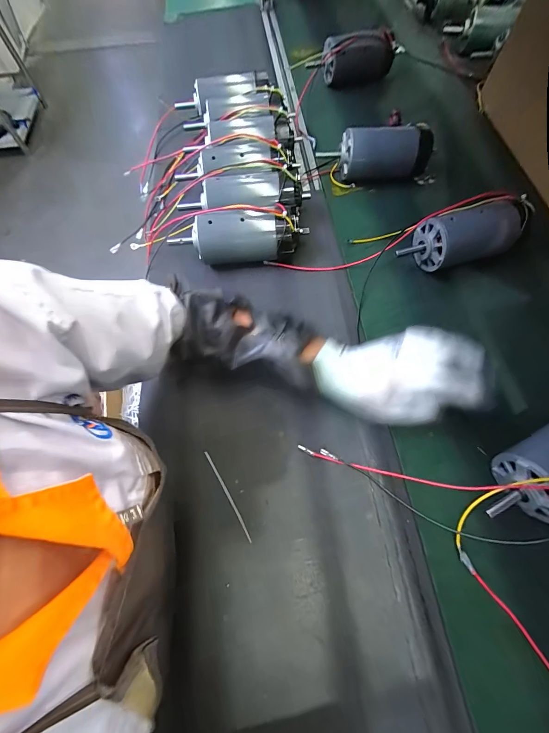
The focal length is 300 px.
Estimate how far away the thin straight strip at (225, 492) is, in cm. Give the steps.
Edges: (205, 451), (252, 543)
True span ≈ 13.0 cm
Span in pixels = √((252 − 205)² + (543 − 451)²) = 103 px
Depth = focal length × true span ÷ span in pixels = 300 × 13.0 ÷ 103 = 37.9 cm
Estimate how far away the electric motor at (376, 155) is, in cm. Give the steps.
Edges: (317, 156), (433, 151)
True span ≈ 22.0 cm
Span in pixels = √((433 − 317)² + (156 − 151)²) = 116 px
Depth = focal length × true span ÷ span in pixels = 300 × 22.0 ÷ 116 = 56.9 cm
